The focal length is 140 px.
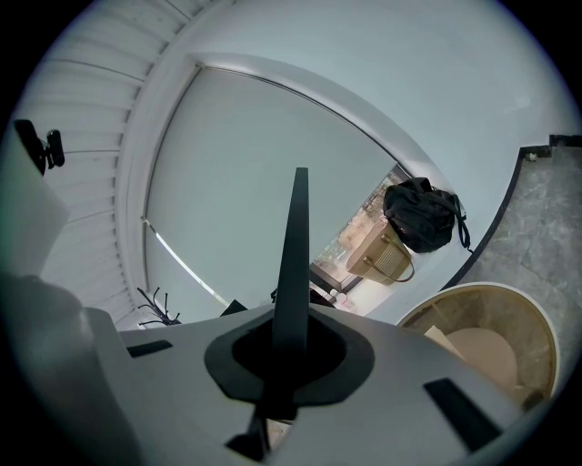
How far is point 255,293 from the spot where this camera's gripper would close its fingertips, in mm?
1155

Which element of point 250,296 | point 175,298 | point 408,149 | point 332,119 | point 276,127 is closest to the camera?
point 408,149

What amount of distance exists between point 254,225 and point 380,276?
84.9 cm

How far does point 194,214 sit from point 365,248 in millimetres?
1313

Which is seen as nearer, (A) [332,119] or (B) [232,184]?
(A) [332,119]

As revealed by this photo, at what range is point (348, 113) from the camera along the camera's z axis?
1.897 ft

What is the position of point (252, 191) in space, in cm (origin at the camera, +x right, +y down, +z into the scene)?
(-27.7, -27.9, 86.6)

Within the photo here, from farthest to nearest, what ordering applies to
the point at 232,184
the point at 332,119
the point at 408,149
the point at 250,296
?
the point at 250,296 → the point at 232,184 → the point at 332,119 → the point at 408,149

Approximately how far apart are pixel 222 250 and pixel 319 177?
3.052 feet

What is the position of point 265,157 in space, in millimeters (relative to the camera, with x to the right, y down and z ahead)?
(-176, -478, 784)

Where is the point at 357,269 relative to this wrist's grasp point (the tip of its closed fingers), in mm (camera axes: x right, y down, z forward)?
(358, 146, 603)

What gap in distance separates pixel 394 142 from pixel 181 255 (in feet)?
6.484

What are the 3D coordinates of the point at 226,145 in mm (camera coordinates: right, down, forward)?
(-471, -620, 809)

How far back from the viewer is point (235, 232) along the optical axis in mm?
982

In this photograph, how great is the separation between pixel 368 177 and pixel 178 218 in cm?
159.3

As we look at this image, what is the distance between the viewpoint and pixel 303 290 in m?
0.089

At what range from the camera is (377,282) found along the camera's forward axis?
2.351 feet

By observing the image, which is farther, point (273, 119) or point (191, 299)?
point (191, 299)

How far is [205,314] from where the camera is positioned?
1.414 meters

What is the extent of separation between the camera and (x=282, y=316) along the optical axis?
78 millimetres

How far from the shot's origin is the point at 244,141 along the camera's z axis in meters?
0.781

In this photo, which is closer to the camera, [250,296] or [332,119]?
[332,119]

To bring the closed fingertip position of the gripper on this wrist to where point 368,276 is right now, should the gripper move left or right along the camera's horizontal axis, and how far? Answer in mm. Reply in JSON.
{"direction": "right", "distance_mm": 424}

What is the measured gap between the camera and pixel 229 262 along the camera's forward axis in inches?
42.47

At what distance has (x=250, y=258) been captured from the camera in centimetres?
101.6

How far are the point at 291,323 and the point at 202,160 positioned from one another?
1240mm

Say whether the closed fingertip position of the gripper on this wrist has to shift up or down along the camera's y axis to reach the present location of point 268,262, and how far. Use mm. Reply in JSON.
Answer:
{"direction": "down", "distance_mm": 158}
